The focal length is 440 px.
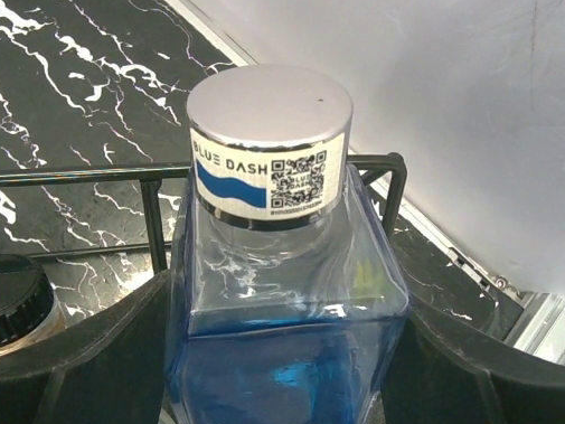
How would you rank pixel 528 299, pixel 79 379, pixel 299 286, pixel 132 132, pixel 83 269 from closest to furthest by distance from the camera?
pixel 79 379, pixel 299 286, pixel 83 269, pixel 132 132, pixel 528 299

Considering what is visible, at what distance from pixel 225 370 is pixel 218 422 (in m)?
0.023

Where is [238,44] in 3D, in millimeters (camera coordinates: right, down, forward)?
(-37, -142, 374)

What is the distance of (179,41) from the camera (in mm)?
364

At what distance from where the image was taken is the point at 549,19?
0.600 feet

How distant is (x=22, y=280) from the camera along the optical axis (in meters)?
0.119

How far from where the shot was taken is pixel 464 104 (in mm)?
256

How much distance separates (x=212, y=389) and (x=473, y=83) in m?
0.214

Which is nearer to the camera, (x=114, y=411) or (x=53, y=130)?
(x=114, y=411)

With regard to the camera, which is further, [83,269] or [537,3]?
[83,269]

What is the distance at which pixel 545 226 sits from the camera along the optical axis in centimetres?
29.8

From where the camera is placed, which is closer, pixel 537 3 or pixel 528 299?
pixel 537 3

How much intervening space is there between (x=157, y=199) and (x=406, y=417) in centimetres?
9.6

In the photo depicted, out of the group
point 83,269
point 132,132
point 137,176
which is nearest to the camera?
point 137,176

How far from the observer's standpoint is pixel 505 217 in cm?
32.1

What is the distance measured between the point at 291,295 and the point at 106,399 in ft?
0.135

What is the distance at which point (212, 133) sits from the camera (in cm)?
8.3

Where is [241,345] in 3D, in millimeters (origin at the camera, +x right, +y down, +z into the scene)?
(-9, 28, 93)

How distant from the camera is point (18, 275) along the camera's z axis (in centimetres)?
12.1

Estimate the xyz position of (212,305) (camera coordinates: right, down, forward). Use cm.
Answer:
(-1.4, 1.9, 8.9)

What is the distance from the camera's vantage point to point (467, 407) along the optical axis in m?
0.071

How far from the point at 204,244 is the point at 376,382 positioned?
5.6cm
